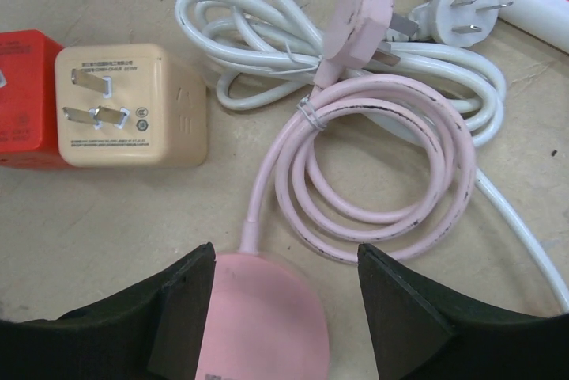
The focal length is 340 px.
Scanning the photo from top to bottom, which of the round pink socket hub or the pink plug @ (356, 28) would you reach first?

the pink plug

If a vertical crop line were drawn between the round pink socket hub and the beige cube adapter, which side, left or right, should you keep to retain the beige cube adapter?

left

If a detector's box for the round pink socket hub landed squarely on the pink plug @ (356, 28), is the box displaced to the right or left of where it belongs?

right

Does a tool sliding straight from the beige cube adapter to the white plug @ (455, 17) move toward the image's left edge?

no

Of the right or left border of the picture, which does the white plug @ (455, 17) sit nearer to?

right

